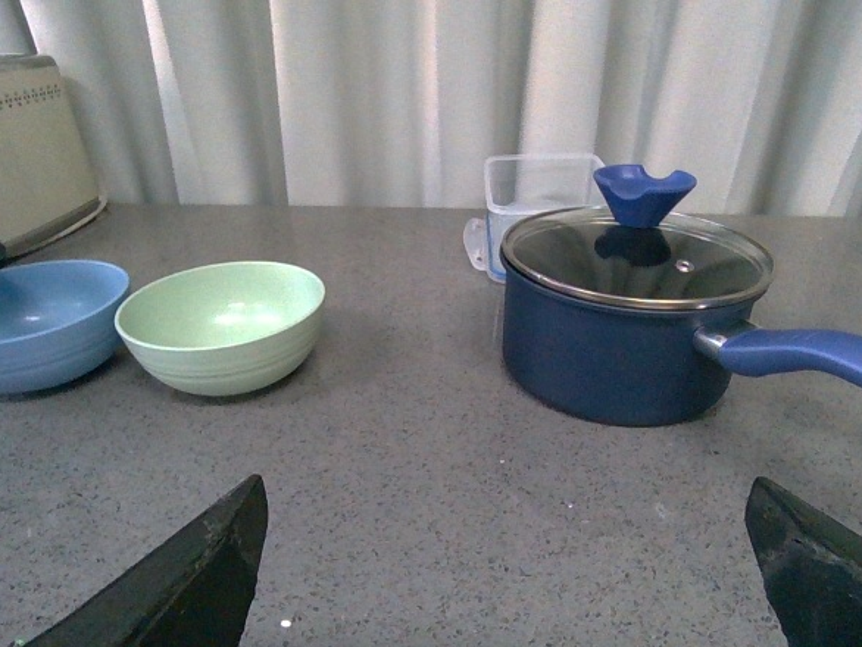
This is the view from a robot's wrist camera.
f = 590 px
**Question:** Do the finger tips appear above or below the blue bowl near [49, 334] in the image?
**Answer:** below

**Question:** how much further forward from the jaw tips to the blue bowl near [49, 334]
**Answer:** about 24.5 centimeters

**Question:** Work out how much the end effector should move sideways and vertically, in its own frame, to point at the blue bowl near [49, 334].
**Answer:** left: 25.7 centimeters and down: 9.8 centimeters

